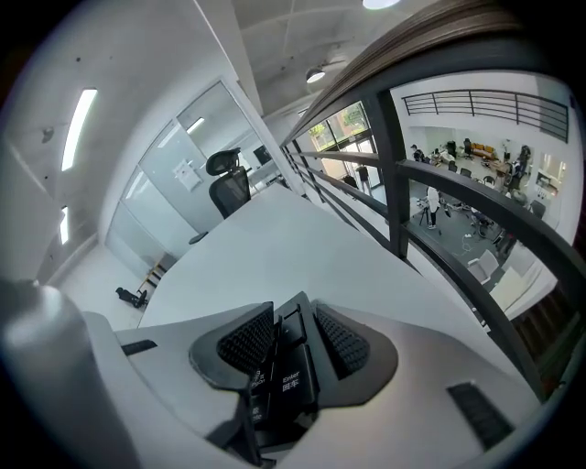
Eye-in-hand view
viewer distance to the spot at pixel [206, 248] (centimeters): 50.9
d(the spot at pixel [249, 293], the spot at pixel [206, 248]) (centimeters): 42.4
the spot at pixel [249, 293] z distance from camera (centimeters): 20.1
